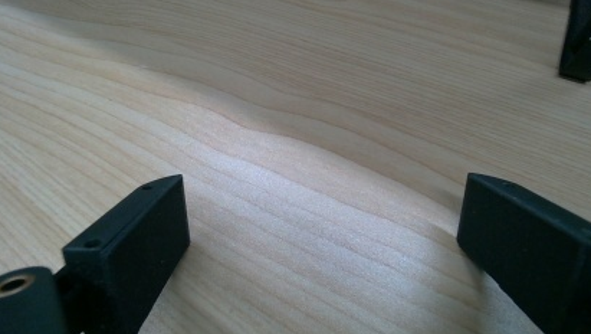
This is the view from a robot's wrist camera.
> whats closer to the camera the spot at pixel 151,65 or the spot at pixel 378,179
Answer in a sentence.
The spot at pixel 378,179 is in front.
> Report the depth value at the spot at pixel 386,85. Round it. Tell me briefly.
14 centimeters or so.
> Figure out whether the spot at pixel 545,186 or the spot at pixel 544,288 is nearer the camera. Tell me briefly.
Looks like the spot at pixel 544,288.
